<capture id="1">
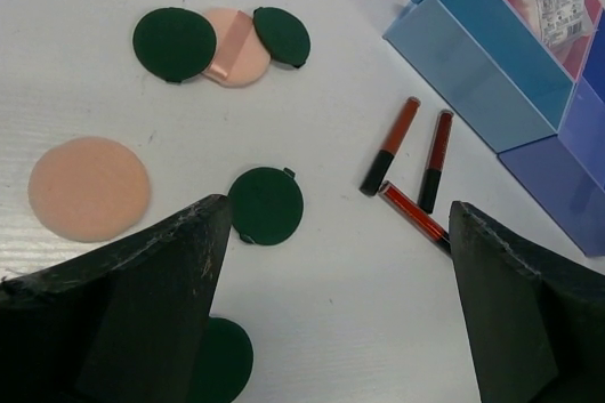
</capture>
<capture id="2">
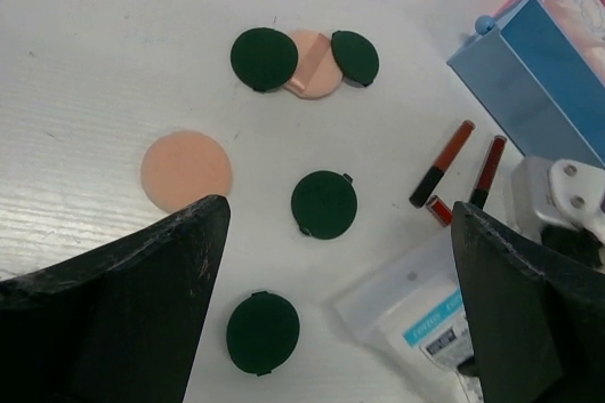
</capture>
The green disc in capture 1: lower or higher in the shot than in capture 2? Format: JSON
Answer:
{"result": "higher"}
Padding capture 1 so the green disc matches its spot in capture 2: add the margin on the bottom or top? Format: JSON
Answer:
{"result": "top"}
